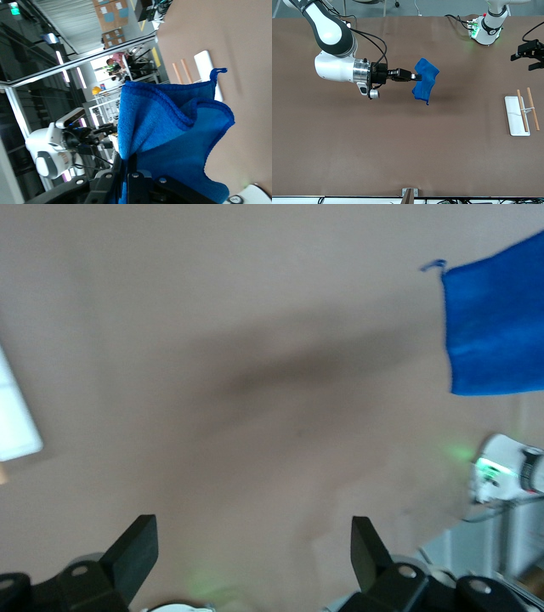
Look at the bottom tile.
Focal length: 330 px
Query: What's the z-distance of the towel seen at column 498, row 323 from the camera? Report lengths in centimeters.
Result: 32.7 cm
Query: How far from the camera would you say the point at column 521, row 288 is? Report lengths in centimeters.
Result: 31.5 cm
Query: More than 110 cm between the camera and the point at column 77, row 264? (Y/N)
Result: N
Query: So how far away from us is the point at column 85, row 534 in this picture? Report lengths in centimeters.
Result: 56.0 cm
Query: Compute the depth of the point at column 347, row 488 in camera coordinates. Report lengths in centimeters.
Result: 79.6 cm
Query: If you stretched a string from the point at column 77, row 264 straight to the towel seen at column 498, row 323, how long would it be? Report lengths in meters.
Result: 0.548 m
